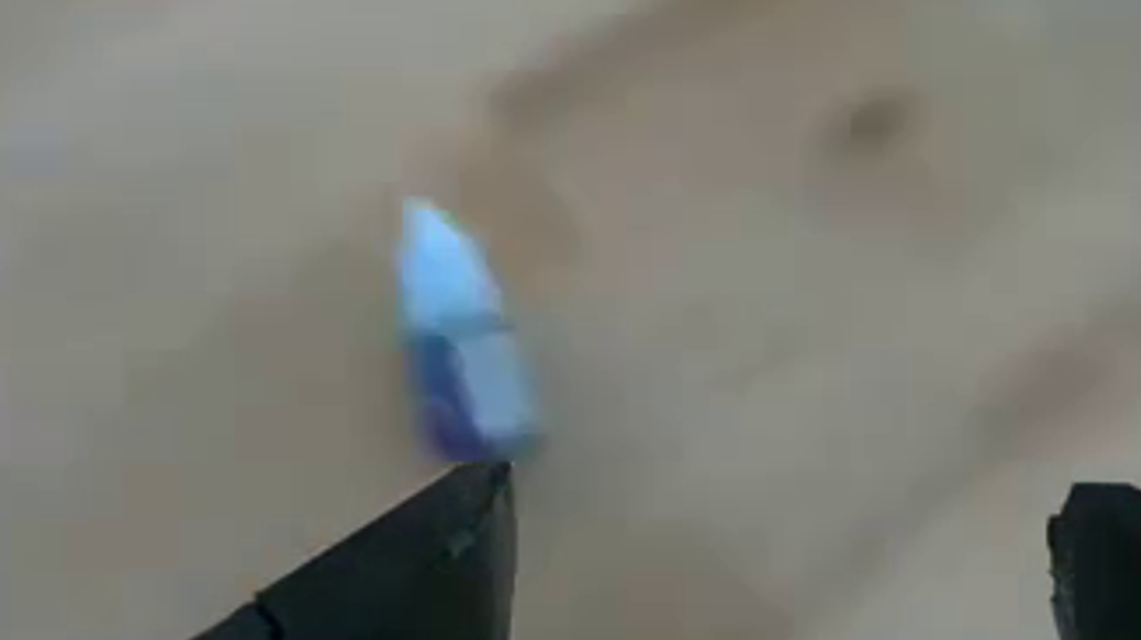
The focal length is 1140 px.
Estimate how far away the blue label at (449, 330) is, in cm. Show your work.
Real size ~ 1.8 cm
Edges: (405, 342), (500, 318)
Size in the image = sqrt((500 - 405)**2 + (342 - 318)**2) = 98 px
Depth = focal length * real size / size in the image = 1140 * 1.8 / 98 = 20.9 cm
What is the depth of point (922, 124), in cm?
24.7
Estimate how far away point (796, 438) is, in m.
0.229
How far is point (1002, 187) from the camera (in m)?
0.248
